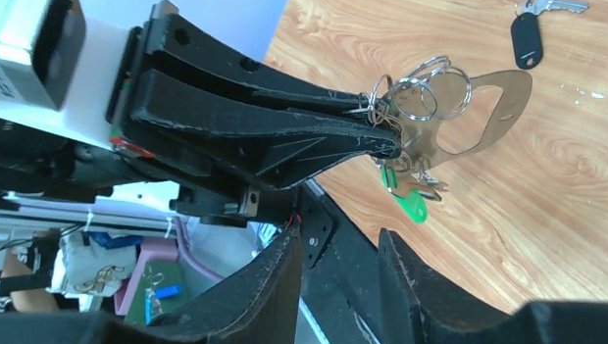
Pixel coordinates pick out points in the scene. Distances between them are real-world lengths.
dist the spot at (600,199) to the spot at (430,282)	24.2 centimetres
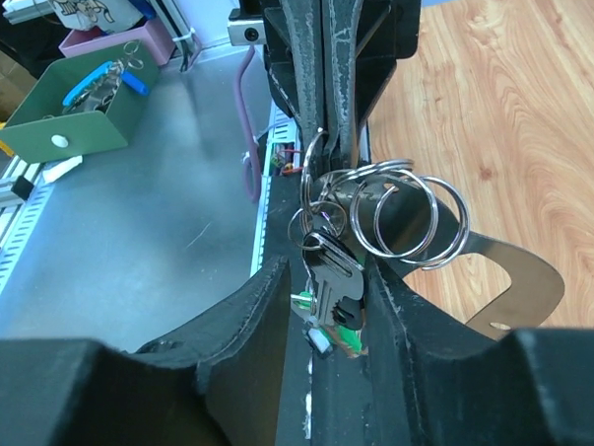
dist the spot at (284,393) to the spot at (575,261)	26.7 centimetres
